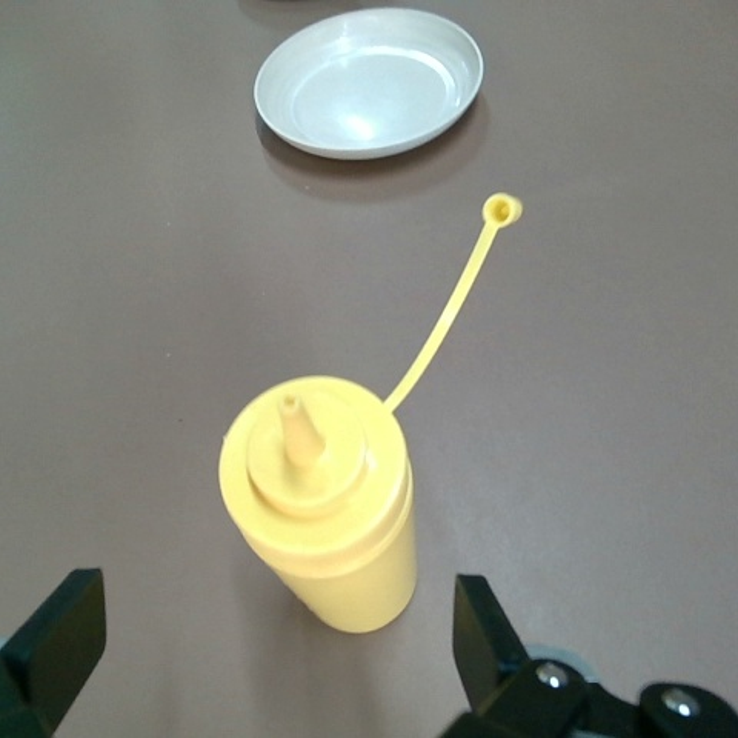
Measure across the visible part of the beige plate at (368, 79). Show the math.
Actual span ≈ 20.0 cm
Edge pixels: (254, 83), (480, 83)
Span in pixels = 480 − 254 = 226 px
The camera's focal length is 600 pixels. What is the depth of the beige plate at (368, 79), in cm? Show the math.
Depth = focal length × actual span ÷ span in pixels = 600 × 20.0 ÷ 226 = 53.1 cm
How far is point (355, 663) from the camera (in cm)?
30.3
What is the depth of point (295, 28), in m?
0.612
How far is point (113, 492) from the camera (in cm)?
37.4
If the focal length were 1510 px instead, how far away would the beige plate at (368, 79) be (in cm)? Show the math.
Depth = focal length × actual span ÷ span in pixels = 1510 × 20.0 ÷ 226 = 133.6 cm
